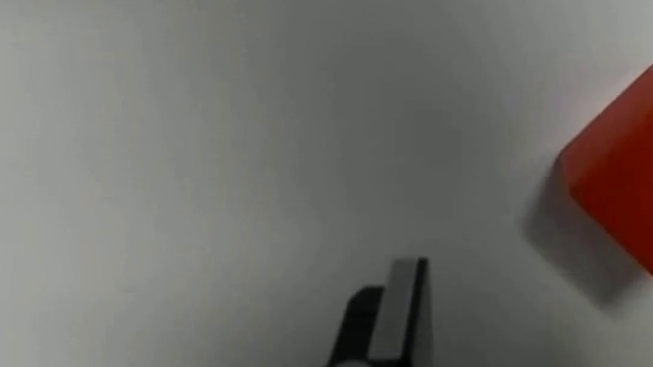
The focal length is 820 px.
The spot at pixel (112, 278) is at a depth of 35 cm.
The straight-line distance between the spot at pixel (490, 284) and the spot at pixel (499, 205) is 3 cm.
Between the spot at pixel (631, 102) and the spot at pixel (262, 238), the one that comes first in depth is the spot at pixel (631, 102).
The estimated depth of the spot at pixel (499, 205) from the camera is 31 cm.
distance from the spot at pixel (112, 278) to the spot at pixel (586, 76) is roughly 20 cm
The spot at pixel (586, 76) has a depth from the camera of 29 cm.
The range from the camera to the spot at pixel (312, 201) is 32 cm.
